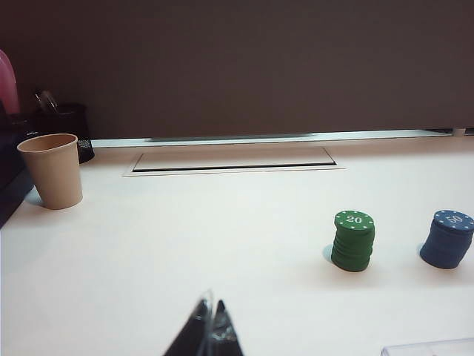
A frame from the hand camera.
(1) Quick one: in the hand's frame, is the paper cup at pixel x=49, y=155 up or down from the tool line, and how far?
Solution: down by 0.104 meters
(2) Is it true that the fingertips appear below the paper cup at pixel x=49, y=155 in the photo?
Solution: yep
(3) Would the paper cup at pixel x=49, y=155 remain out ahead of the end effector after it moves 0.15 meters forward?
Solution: yep
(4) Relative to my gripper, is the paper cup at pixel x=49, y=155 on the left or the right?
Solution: left
